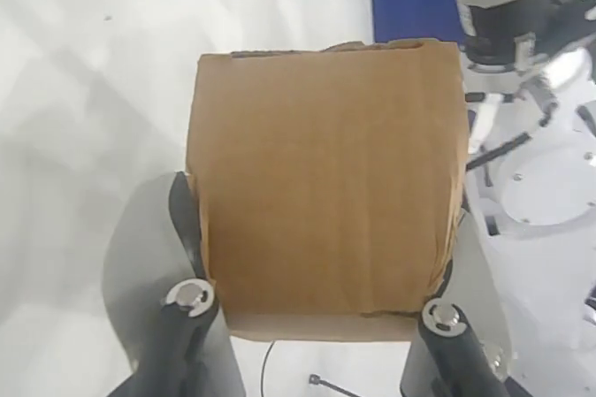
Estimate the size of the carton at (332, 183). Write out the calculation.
Actual span ≈ 7.4 cm
Edges: (190, 185), (462, 183)
Span in pixels = √((462 - 190)² + (185 - 183)²) = 272 px
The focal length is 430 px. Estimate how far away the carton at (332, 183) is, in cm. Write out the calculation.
Distance = focal length · actual span / span in pixels = 430 · 7.4 / 272 = 11.7 cm
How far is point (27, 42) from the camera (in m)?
0.145
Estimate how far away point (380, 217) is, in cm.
11.2
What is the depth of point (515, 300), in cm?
39.9
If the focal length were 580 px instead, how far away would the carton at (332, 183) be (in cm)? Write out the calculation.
Distance = focal length · actual span / span in pixels = 580 · 7.4 / 272 = 15.8 cm
